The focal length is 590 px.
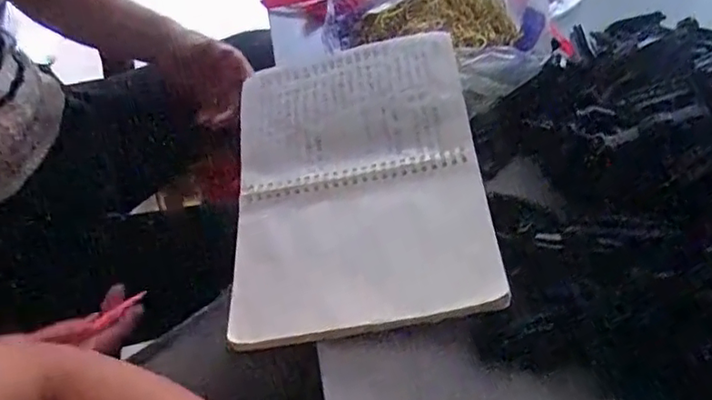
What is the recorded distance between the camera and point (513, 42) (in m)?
0.565

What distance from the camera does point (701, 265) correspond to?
0.381 metres

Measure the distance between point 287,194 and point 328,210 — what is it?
0.133ft

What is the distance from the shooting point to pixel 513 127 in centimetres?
52.8

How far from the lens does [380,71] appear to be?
54.1 centimetres

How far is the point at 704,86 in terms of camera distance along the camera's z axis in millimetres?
421

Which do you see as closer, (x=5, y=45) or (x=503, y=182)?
(x=503, y=182)

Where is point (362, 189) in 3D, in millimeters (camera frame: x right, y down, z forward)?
(6, -9, 497)

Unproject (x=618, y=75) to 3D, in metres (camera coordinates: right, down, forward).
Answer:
(0.208, -0.098, 0.465)

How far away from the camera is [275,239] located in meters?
0.485

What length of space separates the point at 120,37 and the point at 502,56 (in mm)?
442

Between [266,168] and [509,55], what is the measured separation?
0.806 feet

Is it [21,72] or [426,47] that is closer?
[426,47]

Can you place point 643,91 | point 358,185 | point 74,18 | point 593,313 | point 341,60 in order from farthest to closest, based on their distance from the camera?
point 74,18, point 341,60, point 358,185, point 643,91, point 593,313

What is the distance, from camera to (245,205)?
0.510 m

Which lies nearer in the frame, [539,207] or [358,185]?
[539,207]

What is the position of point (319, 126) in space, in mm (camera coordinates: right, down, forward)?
(-33, -66, 530)

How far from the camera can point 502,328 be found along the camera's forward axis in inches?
16.02

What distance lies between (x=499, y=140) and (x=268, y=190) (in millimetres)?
212

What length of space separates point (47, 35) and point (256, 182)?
494mm

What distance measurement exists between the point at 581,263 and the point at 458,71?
209mm

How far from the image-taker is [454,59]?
20.87 inches

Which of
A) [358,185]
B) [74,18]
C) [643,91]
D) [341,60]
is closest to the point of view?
[643,91]
